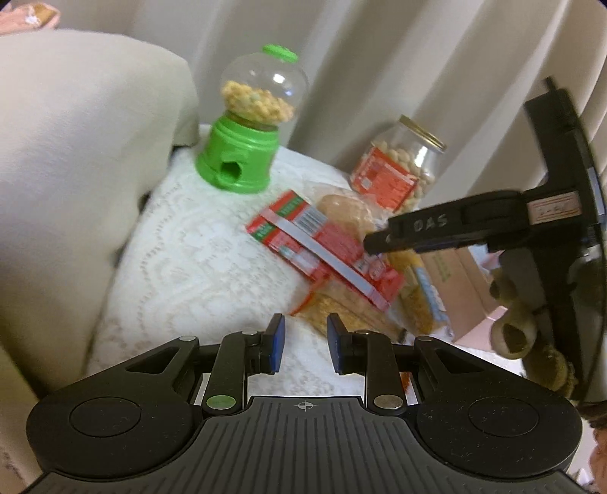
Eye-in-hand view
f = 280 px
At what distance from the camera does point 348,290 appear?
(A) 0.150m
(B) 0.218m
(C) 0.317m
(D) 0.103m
B
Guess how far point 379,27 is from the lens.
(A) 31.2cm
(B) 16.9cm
A
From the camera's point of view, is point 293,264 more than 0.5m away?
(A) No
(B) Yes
A
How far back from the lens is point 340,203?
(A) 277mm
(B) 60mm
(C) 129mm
A
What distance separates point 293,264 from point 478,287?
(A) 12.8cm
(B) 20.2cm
B
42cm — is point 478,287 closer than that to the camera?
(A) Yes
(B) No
A
